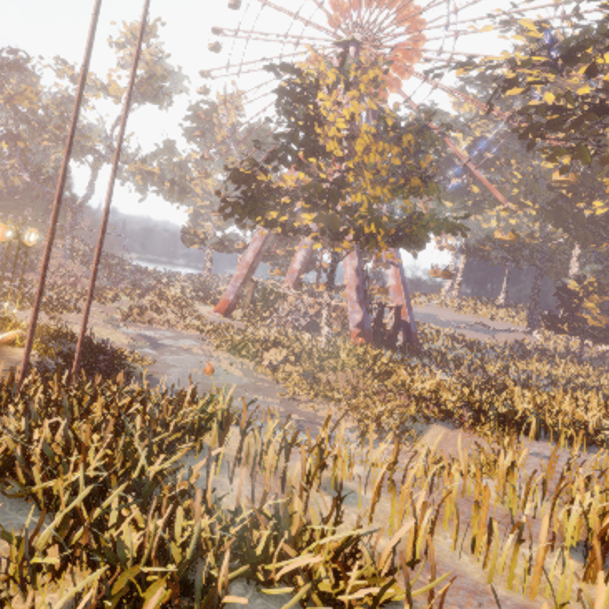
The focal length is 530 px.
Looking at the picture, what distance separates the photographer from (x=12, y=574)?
6.06 meters

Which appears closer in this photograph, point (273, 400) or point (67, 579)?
point (67, 579)

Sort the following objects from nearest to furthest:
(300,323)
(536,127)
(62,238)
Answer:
(536,127), (300,323), (62,238)

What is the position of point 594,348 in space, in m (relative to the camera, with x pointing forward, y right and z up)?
(68.76, 32.25, -4.09)

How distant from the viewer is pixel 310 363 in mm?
31490

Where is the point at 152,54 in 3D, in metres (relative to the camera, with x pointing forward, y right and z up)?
(65.74, -20.59, 34.05)

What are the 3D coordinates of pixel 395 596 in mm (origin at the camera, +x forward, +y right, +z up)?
(7583, 1017, -3514)

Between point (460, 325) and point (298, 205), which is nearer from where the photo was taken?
point (298, 205)

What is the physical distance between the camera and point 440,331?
61.2 m

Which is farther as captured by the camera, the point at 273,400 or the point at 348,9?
the point at 348,9

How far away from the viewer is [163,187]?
68474mm

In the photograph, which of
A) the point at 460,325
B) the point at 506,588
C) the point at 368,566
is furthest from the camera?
the point at 460,325

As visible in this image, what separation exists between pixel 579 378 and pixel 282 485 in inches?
1737

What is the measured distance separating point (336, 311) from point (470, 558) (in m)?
37.2

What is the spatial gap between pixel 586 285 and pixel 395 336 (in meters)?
18.8

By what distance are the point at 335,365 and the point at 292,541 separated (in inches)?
884

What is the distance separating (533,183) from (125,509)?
62.0 metres

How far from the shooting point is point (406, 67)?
45.1 meters

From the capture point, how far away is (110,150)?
62604 millimetres

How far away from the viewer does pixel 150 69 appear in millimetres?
61976

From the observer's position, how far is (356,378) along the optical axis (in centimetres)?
2873

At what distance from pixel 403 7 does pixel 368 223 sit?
3186cm

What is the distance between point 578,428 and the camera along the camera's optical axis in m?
21.5
